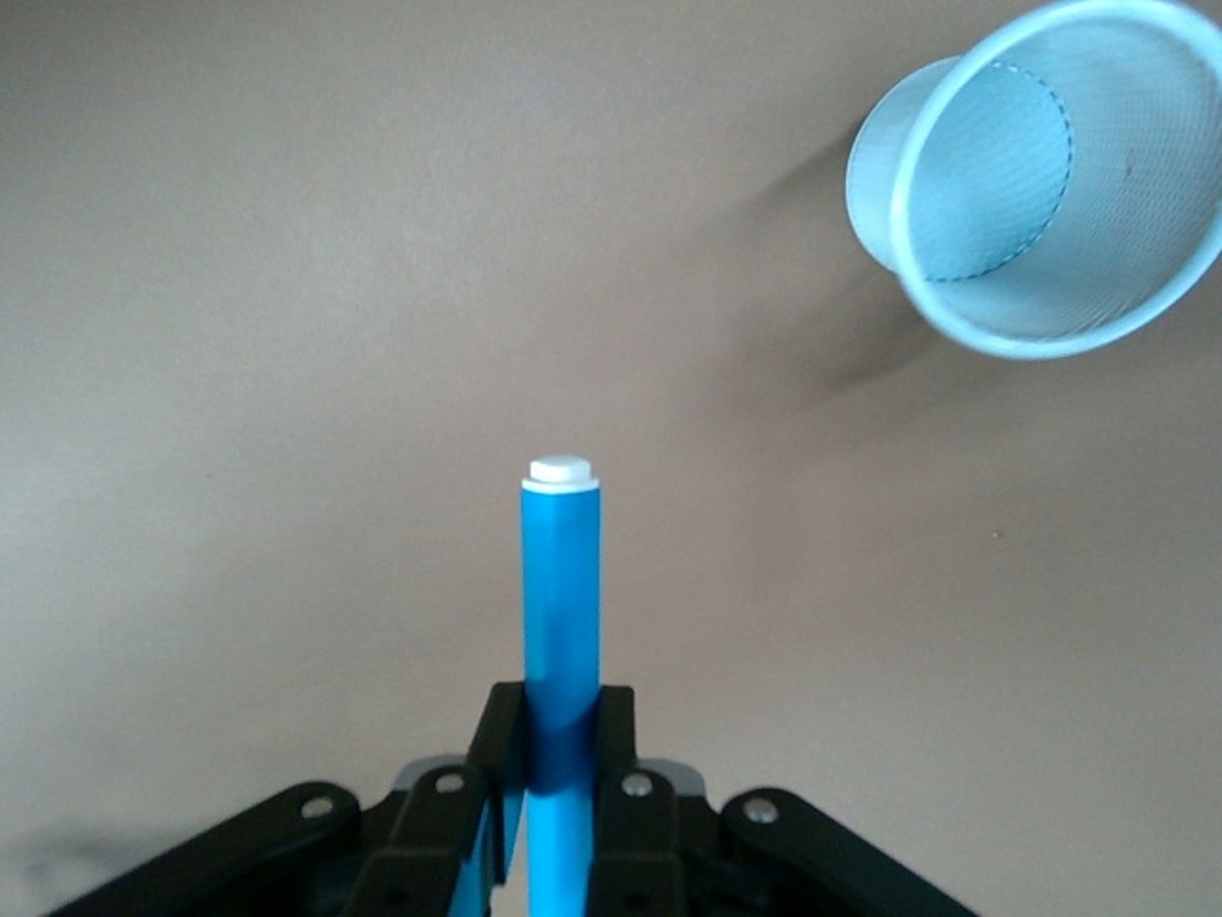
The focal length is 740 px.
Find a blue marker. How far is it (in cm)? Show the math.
Pixel: (562, 505)
Edges: (526, 685), (598, 685)
Size in the image = 598 - 526 = 72 px
Real size ≈ 1.4 cm
Distance = focal length × real size / size in the image = 740 × 1.4 / 72 = 14.4 cm
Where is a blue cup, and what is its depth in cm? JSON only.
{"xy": [1033, 182], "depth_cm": 27.5}
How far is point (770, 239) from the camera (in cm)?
30.0
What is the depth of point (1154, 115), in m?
0.209
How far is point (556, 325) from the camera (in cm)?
32.7
